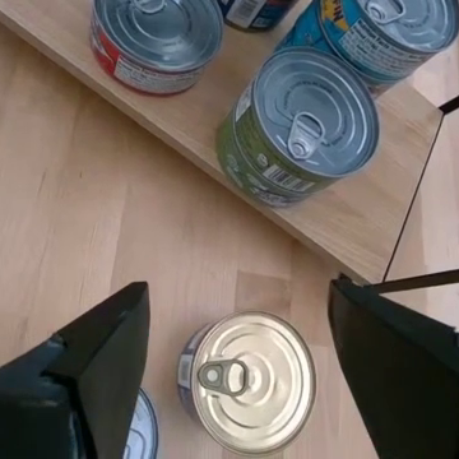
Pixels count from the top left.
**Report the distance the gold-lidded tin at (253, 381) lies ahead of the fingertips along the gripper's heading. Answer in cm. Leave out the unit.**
11.0

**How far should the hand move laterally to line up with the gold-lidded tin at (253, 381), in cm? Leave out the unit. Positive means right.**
2.4

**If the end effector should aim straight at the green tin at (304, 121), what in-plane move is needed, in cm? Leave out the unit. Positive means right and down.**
5.3, -3.0

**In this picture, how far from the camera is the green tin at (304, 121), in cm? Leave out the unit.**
24.4

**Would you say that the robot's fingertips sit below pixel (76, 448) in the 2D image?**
no

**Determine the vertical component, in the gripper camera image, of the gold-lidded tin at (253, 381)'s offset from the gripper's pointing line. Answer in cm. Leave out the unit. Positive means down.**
12.2

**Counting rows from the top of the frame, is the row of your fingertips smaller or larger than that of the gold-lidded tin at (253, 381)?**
smaller

